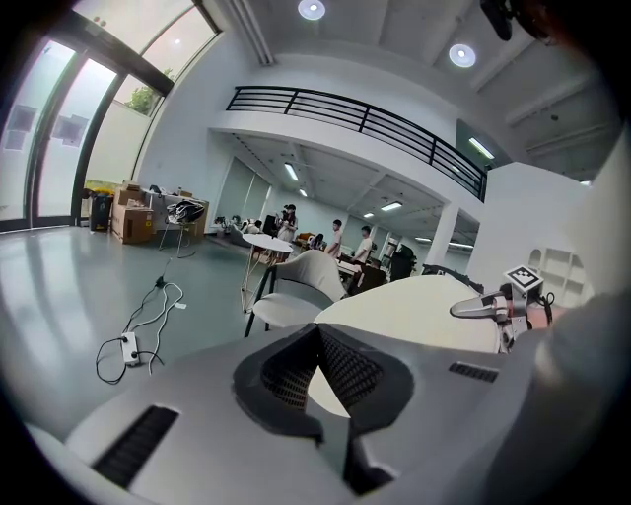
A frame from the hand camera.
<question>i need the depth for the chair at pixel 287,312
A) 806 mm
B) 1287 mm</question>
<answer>A)</answer>
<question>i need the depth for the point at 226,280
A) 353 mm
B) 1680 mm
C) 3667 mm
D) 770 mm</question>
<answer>B)</answer>
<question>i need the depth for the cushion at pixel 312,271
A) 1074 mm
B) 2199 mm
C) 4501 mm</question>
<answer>A)</answer>
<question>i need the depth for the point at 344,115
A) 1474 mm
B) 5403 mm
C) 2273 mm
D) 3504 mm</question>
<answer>C)</answer>
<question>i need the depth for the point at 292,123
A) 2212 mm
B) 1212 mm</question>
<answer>A)</answer>
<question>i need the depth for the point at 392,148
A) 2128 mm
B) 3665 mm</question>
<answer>A)</answer>
